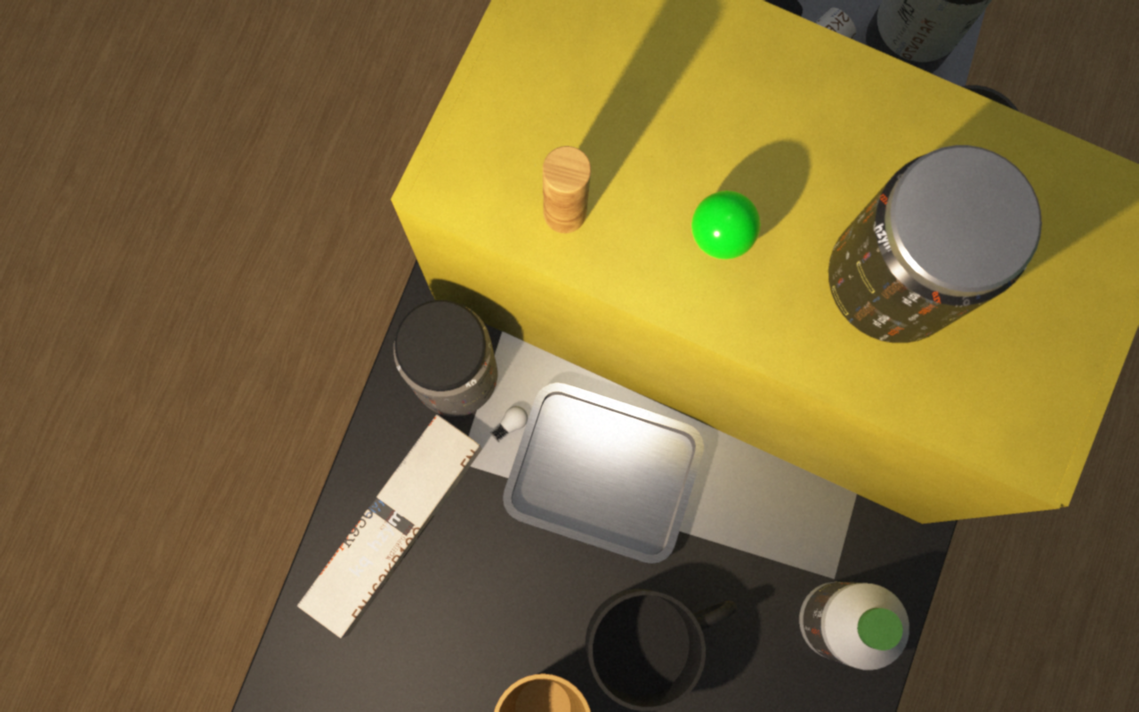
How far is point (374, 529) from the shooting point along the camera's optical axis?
999 mm

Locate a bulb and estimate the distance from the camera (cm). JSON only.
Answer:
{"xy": [511, 422], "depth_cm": 103.6}

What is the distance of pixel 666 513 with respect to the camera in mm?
1041

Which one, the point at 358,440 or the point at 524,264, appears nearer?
the point at 524,264

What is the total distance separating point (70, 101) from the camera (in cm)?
192.5

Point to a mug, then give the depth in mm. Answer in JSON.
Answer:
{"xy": [649, 647], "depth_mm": 1021}

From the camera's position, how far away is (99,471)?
1830 millimetres

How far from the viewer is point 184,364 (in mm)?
1859

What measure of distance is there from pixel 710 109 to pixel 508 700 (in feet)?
1.543

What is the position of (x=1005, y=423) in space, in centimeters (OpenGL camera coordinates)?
(27.4, -4.2, -77.3)

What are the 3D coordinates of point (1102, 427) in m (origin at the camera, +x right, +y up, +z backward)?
(0.806, -0.108, -1.865)

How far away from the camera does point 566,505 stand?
1040 millimetres

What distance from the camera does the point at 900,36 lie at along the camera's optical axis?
3.435ft

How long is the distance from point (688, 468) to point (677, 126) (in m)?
0.341

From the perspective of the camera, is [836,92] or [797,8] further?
[797,8]

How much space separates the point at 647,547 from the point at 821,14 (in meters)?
0.507

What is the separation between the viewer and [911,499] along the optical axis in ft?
3.154

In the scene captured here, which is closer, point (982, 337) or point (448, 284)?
point (982, 337)

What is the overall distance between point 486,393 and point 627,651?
24.4cm
